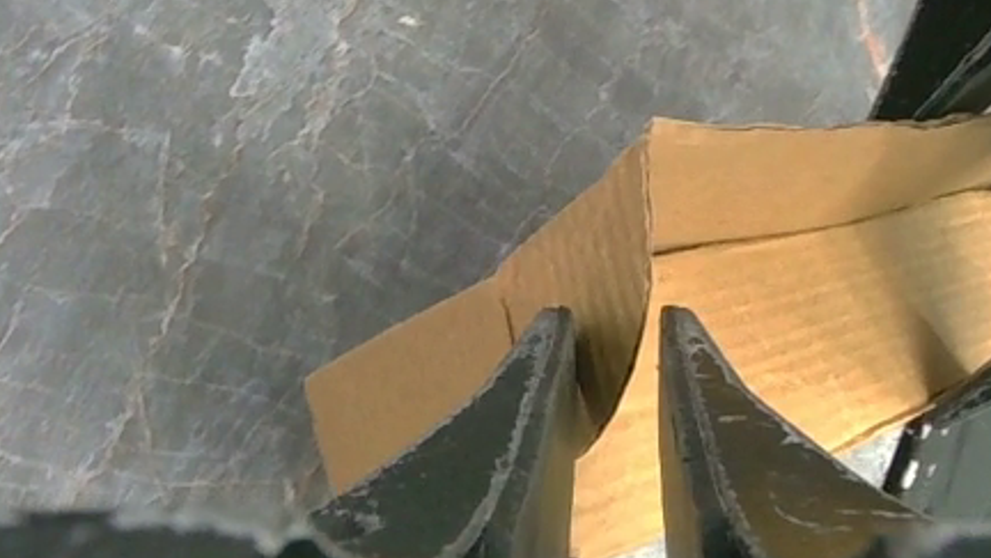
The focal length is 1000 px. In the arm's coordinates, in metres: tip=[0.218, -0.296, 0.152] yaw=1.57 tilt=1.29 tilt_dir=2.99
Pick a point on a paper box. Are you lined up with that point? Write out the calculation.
Paper box: at (845, 242)
Spot straight below the gripper: (379, 446)
Offset right in the picture: about 0.077 m
Offset up in the picture: about 0.037 m
Picture right, in the arm's axes = (cos(yaw), sin(yaw)) = (cos(1.57), sin(1.57)) = (0.001, 1.000)
Picture up, in the arm's axes = (-sin(yaw), cos(yaw)) = (-1.000, 0.001)
Move = offset right * picture right + offset up * picture up = 0.077 * (0.001, 1.000) + 0.037 * (-1.000, 0.001) = (-0.037, 0.077) m
Goal = tip + move = (0.218, -0.296) + (-0.037, 0.077) = (0.181, -0.219) m
Length of the move = sqrt((-0.037)^2 + 0.077^2) = 0.085 m
Lined up (within 0.02 m)? 0.085 >= 0.02, so no
